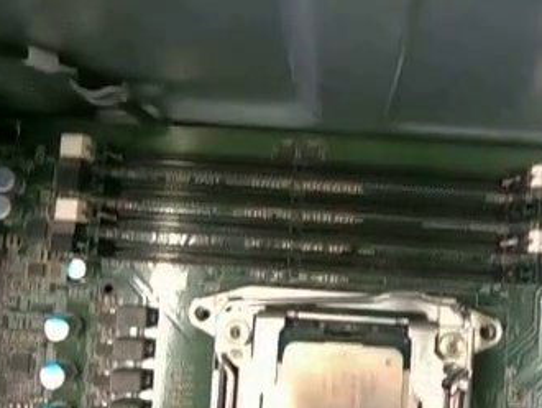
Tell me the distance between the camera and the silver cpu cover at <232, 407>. Its depth is about 20.6 centimetres.
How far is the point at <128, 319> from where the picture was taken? Approximately 21.1 centimetres.
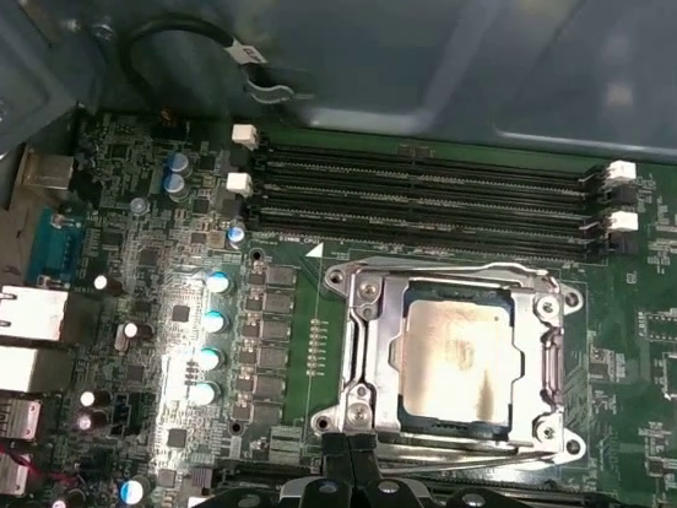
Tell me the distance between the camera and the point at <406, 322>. Its depth is about 18.3 centimetres.
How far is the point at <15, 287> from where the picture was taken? Approximately 15.5 centimetres.
